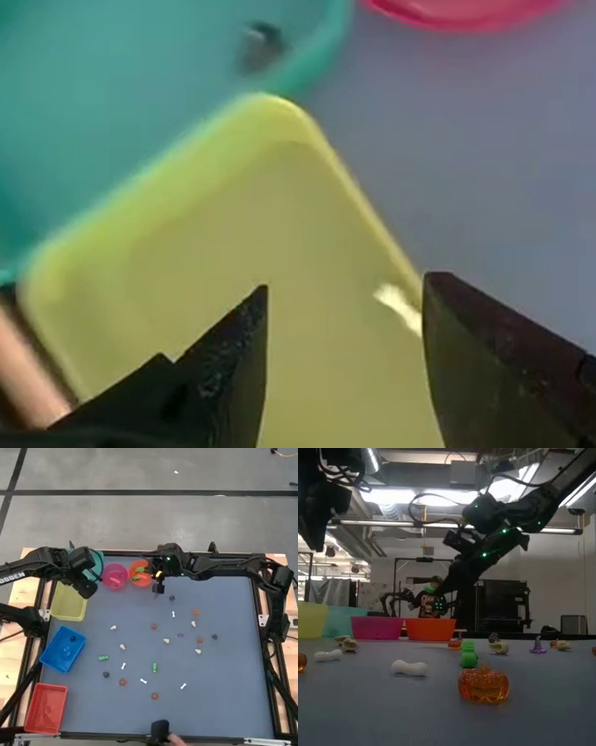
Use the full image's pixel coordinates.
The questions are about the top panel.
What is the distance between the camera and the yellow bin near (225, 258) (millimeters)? ~287 millimeters.
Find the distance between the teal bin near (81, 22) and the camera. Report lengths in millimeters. ~295 millimeters.
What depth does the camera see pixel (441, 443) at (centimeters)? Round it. ~28 centimeters.
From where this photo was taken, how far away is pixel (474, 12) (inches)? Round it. ~10 inches.
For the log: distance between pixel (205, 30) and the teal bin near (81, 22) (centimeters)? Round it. ~6 centimeters.
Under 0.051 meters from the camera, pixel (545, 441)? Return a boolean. False
